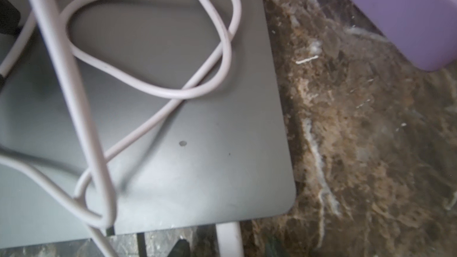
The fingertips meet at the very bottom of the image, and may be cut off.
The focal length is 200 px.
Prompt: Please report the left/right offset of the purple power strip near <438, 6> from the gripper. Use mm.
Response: 87 mm right

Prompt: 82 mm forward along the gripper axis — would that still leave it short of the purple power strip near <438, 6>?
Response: no

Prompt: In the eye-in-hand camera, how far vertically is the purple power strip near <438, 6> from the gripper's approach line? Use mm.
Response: 96 mm up

